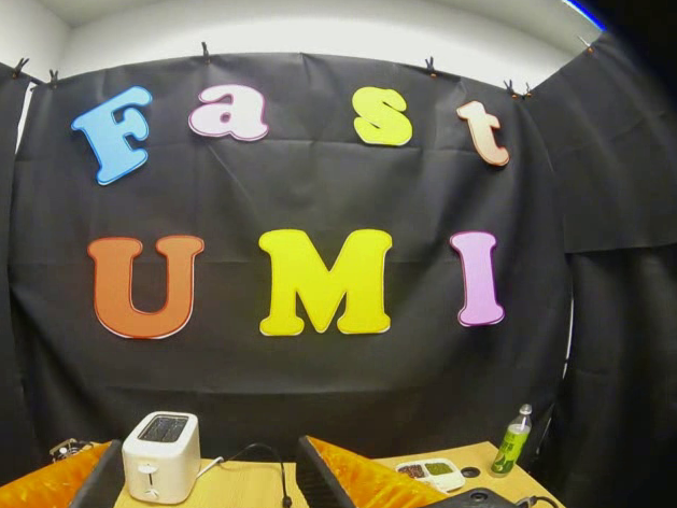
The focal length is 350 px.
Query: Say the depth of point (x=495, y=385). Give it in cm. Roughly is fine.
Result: 90
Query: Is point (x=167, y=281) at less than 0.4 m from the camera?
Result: no
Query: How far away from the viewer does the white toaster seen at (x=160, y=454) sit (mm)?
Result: 420
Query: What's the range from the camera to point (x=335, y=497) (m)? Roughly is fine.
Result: 0.09
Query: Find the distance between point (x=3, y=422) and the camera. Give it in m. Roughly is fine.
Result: 0.44
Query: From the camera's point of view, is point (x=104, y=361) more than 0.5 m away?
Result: yes
